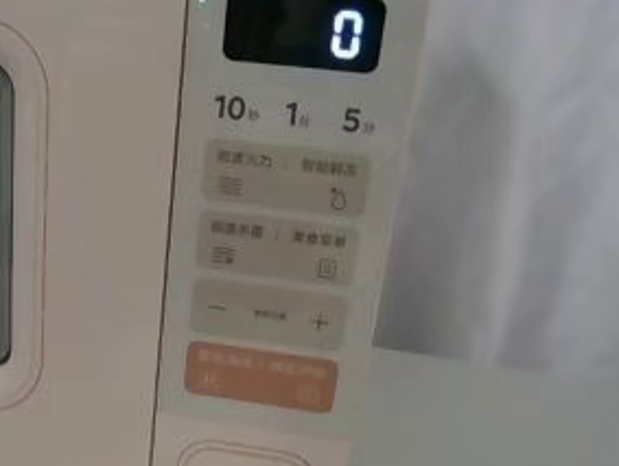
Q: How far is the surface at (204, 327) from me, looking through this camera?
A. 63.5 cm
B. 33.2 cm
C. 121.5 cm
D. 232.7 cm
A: B. 33.2 cm
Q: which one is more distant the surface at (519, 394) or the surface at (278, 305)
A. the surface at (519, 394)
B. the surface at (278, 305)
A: A. the surface at (519, 394)
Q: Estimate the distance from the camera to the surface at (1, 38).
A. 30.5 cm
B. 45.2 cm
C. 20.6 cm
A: A. 30.5 cm
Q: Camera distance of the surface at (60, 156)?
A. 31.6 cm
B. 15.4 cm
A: A. 31.6 cm
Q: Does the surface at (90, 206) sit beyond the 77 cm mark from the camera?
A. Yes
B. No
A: B. No
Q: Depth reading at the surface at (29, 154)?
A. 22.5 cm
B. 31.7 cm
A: B. 31.7 cm
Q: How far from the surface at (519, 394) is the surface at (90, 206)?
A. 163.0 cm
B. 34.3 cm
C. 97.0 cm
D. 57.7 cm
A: B. 34.3 cm
